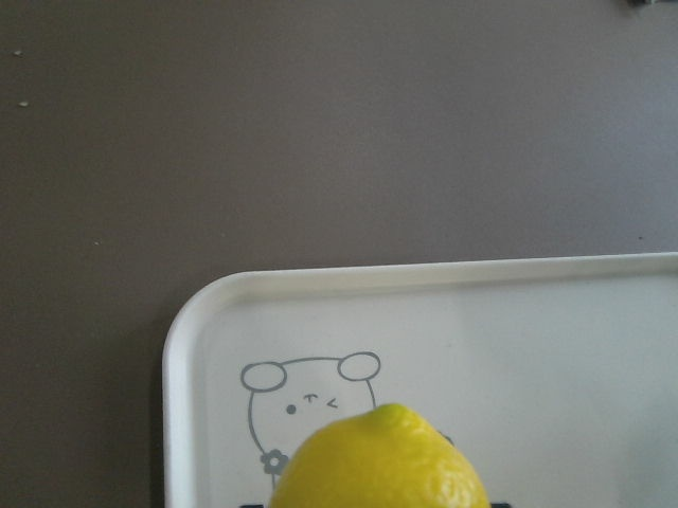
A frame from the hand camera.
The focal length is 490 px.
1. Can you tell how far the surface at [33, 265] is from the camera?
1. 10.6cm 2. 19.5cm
2
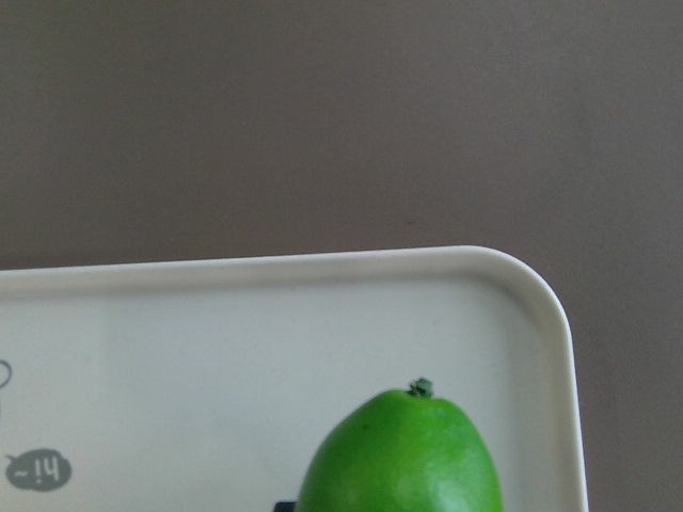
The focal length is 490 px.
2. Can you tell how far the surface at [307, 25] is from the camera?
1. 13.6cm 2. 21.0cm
2
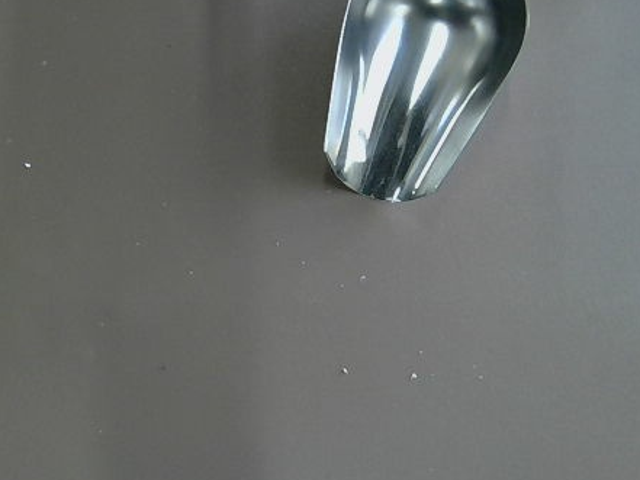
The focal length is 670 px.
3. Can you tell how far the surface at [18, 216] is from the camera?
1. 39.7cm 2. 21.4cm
1
